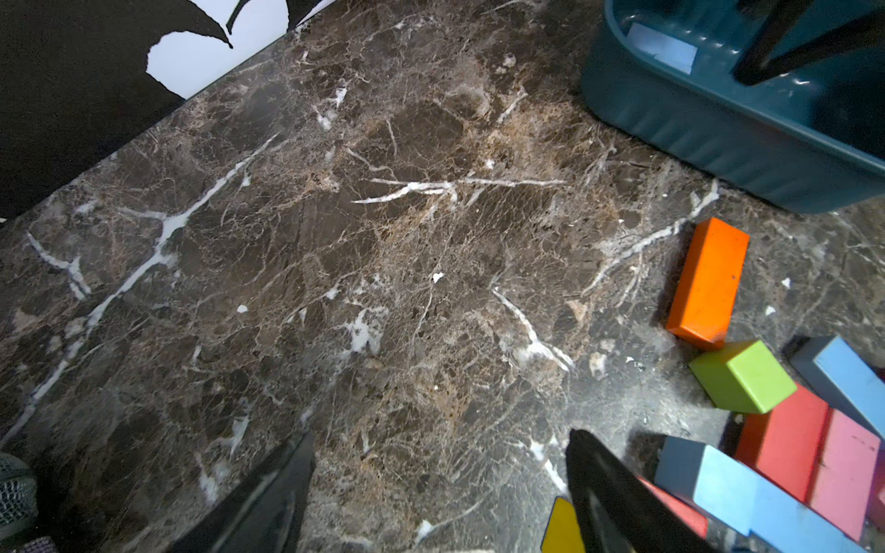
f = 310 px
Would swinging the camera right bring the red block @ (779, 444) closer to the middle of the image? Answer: yes
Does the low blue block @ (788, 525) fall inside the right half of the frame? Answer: yes
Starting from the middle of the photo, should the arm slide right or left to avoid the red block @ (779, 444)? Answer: left
